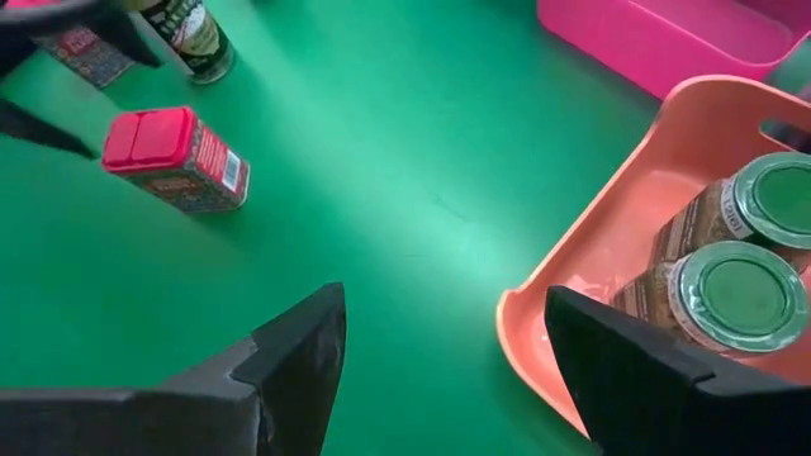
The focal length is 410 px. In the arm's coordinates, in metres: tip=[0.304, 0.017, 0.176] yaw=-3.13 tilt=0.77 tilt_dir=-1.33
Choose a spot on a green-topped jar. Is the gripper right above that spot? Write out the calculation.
Green-topped jar: at (750, 208)
Going straight down, the gripper lands at: (486, 359)
Offset right in the picture ≈ 0.119 m
Offset up in the picture ≈ 0.050 m
Picture right, in the arm's axes = (cos(yaw), sin(yaw)) = (cos(-3.13), sin(-3.13)) = (-1.000, -0.012)
Picture up, in the arm's axes = (-sin(yaw), cos(yaw)) = (0.012, -1.000)
Move = offset right × picture right + offset up × picture up = 0.119 × (-1.000, -0.012) + 0.050 × (0.012, -1.000) = (-0.118, -0.051) m
Target = tip + move = (0.304, 0.017) + (-0.118, -0.051) = (0.186, -0.034) m
Distance to move = √((-0.118)² + (-0.051)²) = 0.129 m
Lined up (within 0.02 m)? 0.129 ≥ 0.02, so no
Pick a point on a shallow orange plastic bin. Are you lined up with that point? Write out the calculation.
Shallow orange plastic bin: at (705, 138)
Going straight down, the gripper lands at: (486, 359)
Offset right in the picture ≈ 0.149 m
Offset up in the picture ≈ 0.129 m
Picture right, in the arm's axes = (cos(yaw), sin(yaw)) = (cos(-3.13), sin(-3.13)) = (-1.000, -0.012)
Picture up, in the arm's axes = (-sin(yaw), cos(yaw)) = (0.012, -1.000)
Move = offset right × picture right + offset up × picture up = 0.149 × (-1.000, -0.012) + 0.129 × (0.012, -1.000) = (-0.147, -0.131) m
Target = tip + move = (0.304, 0.017) + (-0.147, -0.131) = (0.157, -0.114) m
Distance to move = √((-0.147)² + (-0.131)²) = 0.197 m
Lined up (within 0.02 m)? 0.197 ≥ 0.02, so no
